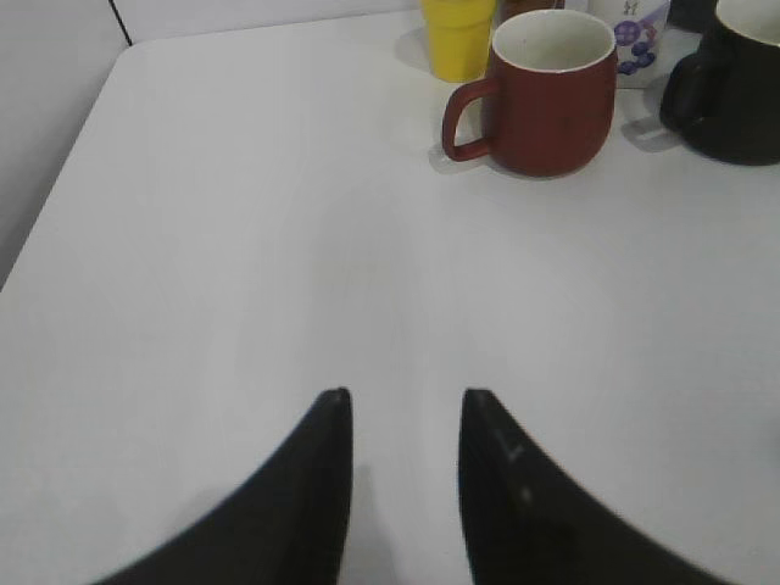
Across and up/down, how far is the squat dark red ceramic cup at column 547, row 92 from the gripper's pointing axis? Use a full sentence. To line the gripper up with the squat dark red ceramic cup at column 547, row 92 in its own frame, it should move 91 millimeters right and 47 millimeters up.
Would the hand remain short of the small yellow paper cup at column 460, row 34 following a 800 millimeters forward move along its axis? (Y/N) N.
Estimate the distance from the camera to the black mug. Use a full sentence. The black mug appears at a camera distance of 377 millimeters.
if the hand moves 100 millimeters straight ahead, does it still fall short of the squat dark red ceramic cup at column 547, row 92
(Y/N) Y.
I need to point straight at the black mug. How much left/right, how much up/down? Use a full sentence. To aim the arm at the black mug, jog it 208 millimeters right and 49 millimeters up.
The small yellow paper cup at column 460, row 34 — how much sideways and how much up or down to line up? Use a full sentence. To line the gripper up with the small yellow paper cup at column 460, row 34, it should move 50 millimeters right and 80 millimeters up.
